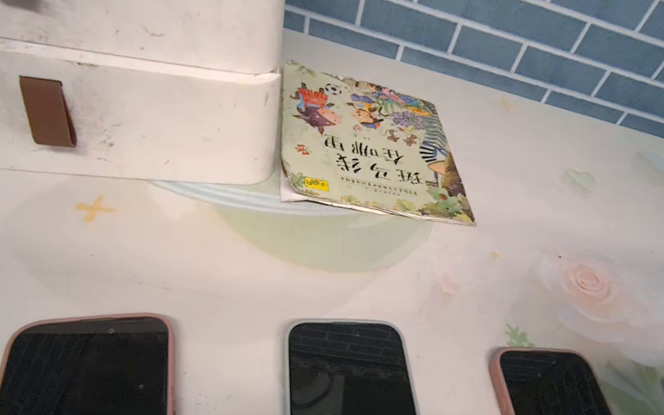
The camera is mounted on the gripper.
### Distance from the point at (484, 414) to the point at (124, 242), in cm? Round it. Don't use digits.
twenty-four centimetres

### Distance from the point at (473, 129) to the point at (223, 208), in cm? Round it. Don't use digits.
twenty-nine centimetres

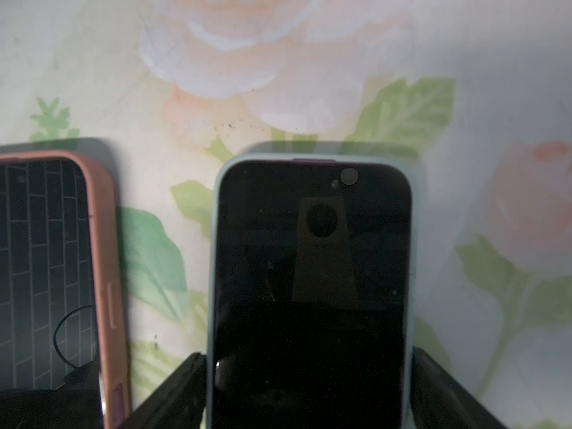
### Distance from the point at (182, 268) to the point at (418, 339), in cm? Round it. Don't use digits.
ten centimetres

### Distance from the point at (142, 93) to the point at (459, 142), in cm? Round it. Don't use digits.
thirteen centimetres

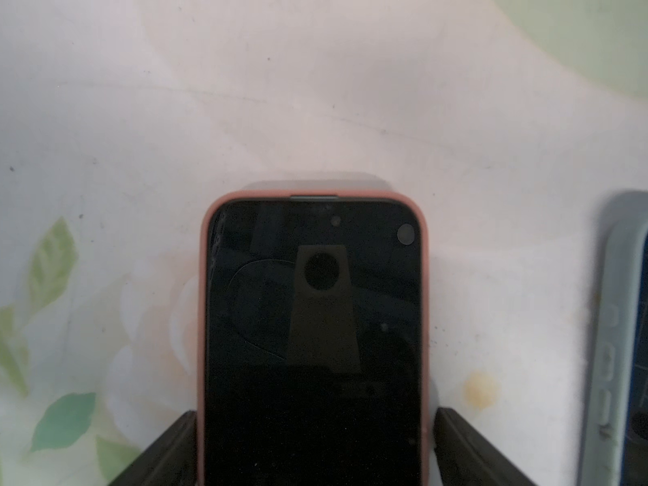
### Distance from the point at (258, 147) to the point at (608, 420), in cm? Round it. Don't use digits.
fourteen centimetres

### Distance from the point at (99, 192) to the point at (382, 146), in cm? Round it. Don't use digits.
ten centimetres

